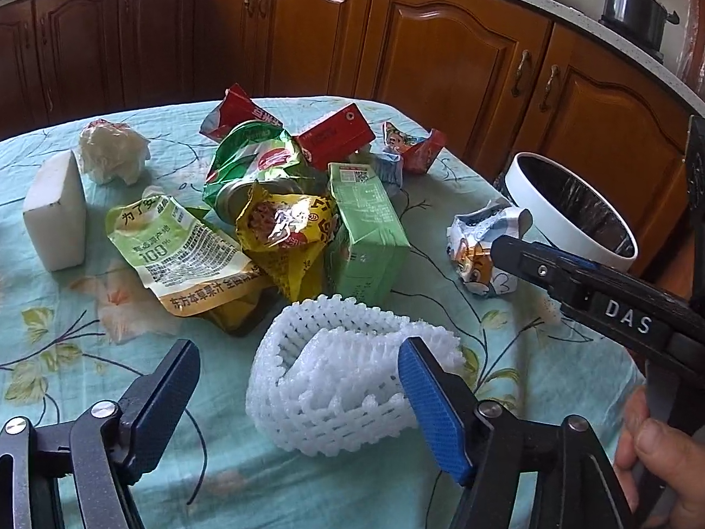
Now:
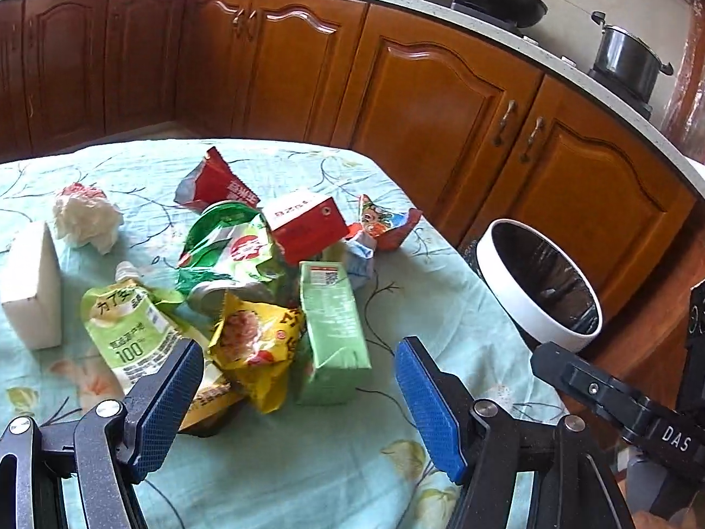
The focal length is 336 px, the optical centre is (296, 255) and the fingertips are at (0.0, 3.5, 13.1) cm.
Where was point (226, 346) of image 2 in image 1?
[255, 228]
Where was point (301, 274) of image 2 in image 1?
[330, 173]
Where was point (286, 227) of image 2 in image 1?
[312, 132]
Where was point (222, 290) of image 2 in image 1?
[250, 185]
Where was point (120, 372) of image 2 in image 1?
[142, 269]
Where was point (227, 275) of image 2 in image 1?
[255, 179]
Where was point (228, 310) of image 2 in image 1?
[256, 198]
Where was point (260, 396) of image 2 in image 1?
[293, 287]
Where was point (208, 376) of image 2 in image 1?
[235, 264]
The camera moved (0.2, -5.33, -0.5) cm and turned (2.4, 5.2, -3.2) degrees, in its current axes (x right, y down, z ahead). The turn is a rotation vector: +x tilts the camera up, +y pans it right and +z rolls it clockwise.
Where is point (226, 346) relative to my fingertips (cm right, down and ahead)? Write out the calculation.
In image 1: (255, 228)
Lens distortion: small
Without the rotation = (255, 228) rotated by (-2.4, -5.2, 3.2) degrees = (225, 239)
Disparity in y = 239 − 346 = -107 px
Pixels from centre = 239 − 255 = -16 px
Depth = (focal length × move down − pixels from centre × move ahead) / disparity = (336 × (-5.33) − (-16) × (-0.5)) / (-107) = (-1790.88 − 8) / (-107) = -1798.88 / (-107) = 16.8 cm
Right of the camera ≈ -3.6 cm
Down from the camera ≈ 4.7 cm
From the fingertips = (right, down, depth) − fingertips = (-3.6, 4.7, 16.8) − (0.0, 3.5, 13.1) = (-3.6, 1.2, 3.7) cm
Would the fingertips close on that exact spot? no
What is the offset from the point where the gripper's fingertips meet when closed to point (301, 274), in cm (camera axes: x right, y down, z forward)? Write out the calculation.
In image 1: (330, 173)
Lens distortion: small
Without the rotation = (330, 173) rotated by (-2.4, -5.2, 3.2) degrees = (303, 189)
Disparity in y = 189 − 274 = -85 px
Pixels from centre = 189 − 255 = -66 px
Depth = (focal length × move down − pixels from centre × move ahead) / disparity = (336 × (-5.33) − (-66) × (-0.5)) / (-85) = (-1790.88 − 33) / (-85) = -1823.88 / (-85) = 21.5 cm
Right of the camera = (x − centre x) × depth / focal length = (301 − 296) × 21.5 / 336 = 0.3 cm
Down from the camera = (y − centre y) × depth / focal length = (274 − 255) × 21.5 / 336 = 1.2 cm
From the fingertips = (right, down, depth) − fingertips = (0.3, 1.2, 21.5) − (0.0, 3.5, 13.1) = (0.3, -2.3, 8.4) cm
Would the fingertips close on that exact spot? no
